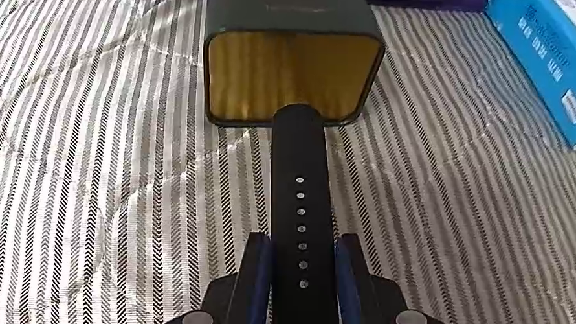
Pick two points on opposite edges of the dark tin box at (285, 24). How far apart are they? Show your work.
Actual size ~ 7.6 cm
Edge pixels: (204, 24), (378, 24)
Size in pixels = 378 - 204 = 174 px
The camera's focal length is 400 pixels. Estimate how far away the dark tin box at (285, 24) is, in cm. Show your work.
Distance from the camera = focal length * actual size / size in pixels = 400 * 7.6 / 174 = 17.5 cm
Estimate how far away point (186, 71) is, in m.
0.222
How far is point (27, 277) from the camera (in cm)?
13.8
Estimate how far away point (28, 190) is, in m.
0.161
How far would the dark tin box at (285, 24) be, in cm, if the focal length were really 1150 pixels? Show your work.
Distance from the camera = focal length * actual size / size in pixels = 1150 * 7.6 / 174 = 50.2 cm
